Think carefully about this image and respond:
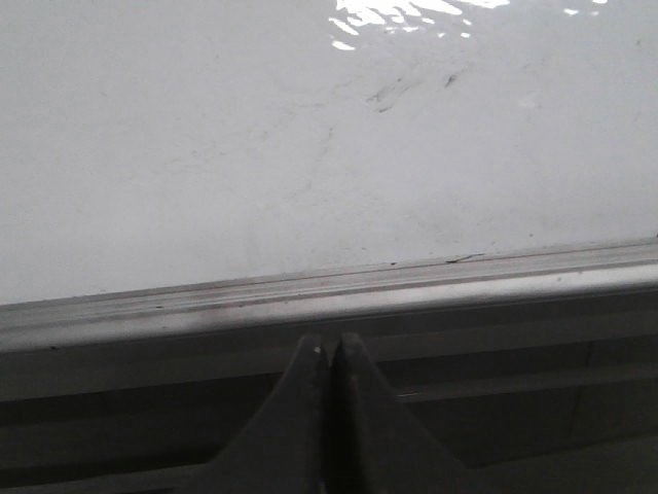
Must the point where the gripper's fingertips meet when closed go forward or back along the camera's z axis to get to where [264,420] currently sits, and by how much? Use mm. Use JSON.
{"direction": "back", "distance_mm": 39}

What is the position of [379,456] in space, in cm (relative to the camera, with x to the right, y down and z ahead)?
(0.7, 3.1, 6.8)

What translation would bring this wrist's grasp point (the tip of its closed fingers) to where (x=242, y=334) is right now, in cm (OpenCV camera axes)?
(-3.4, 1.0, 8.6)

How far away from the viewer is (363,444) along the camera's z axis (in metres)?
0.072

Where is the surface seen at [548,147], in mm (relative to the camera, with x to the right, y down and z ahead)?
(88, -32, 205)

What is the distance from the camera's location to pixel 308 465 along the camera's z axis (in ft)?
0.215

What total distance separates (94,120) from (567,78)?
0.193m

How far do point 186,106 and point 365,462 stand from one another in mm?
174

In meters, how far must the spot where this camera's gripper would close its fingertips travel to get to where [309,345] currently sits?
0.016

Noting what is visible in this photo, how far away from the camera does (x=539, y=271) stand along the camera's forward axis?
0.203m

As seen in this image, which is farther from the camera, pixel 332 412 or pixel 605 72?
pixel 605 72

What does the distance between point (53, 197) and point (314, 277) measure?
0.111 m

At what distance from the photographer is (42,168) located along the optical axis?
8.24 inches

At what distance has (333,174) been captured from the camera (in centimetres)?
20.7

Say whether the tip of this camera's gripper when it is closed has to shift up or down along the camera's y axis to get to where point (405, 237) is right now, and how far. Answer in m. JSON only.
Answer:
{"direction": "up", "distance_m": 0.029}

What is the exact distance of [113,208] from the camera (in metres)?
0.208

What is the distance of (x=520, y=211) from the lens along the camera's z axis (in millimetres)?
204

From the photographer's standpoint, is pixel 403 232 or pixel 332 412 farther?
pixel 403 232

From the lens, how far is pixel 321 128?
0.681 feet

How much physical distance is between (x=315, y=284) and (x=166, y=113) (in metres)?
0.093

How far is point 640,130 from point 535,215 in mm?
55

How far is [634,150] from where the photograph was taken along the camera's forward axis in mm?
205

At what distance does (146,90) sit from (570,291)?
18.8 cm

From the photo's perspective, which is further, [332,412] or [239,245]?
[239,245]

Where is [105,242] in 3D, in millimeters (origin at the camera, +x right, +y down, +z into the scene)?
(-91, 7, 207)
